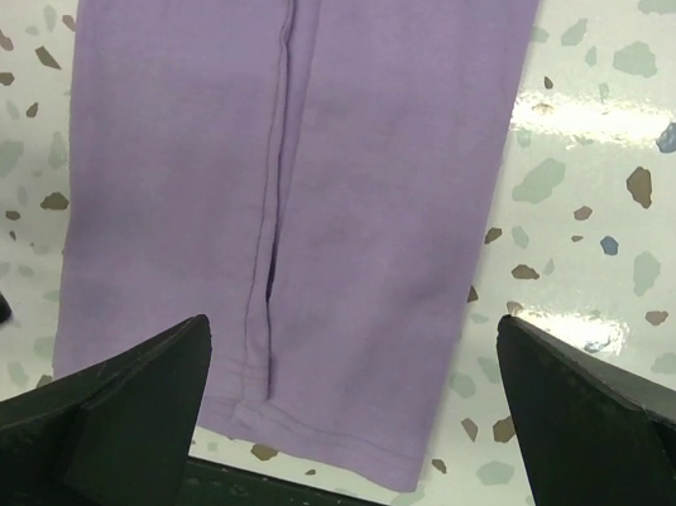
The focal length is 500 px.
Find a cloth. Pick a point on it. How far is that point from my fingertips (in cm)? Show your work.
Where the fingertips would meet: at (352, 330), depth ≈ 14.9 cm
Cloth: at (289, 123), depth ≈ 26.1 cm
Forward = object depth - fingertip depth = 26.1 - 14.9 = 11.2 cm
Right of the fingertips ≈ -3.4 cm
Down from the fingertips ≈ -9.5 cm
Distance = √(forward² + right² + down²) = √(11.2² + (-3.4)² + (-9.5)²) = 15.1 cm
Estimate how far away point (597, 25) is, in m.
0.23
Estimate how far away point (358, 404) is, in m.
0.28
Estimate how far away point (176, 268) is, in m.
0.28
